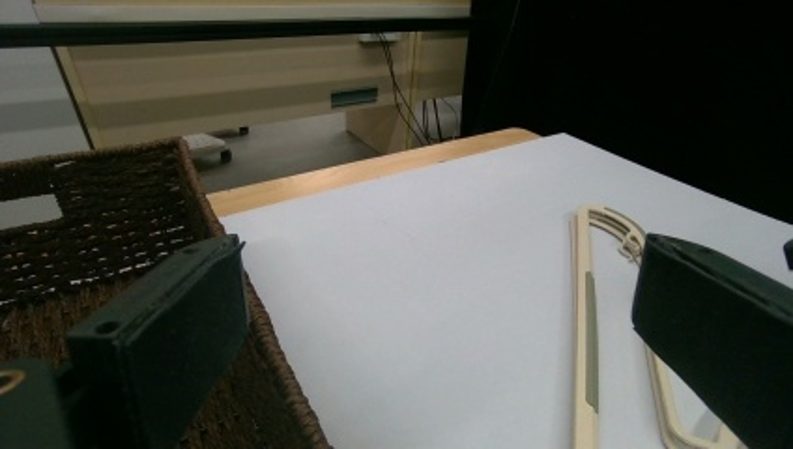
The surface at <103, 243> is 4 centimeters above the table.
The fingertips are 18 centimeters off the table.
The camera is 25 centimeters above the table.
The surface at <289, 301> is 0 centimeters above the table.
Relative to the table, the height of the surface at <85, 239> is 5 centimeters.
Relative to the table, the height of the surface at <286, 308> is 0 centimeters.
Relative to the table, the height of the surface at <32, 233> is 6 centimeters.
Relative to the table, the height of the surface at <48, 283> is 2 centimeters.
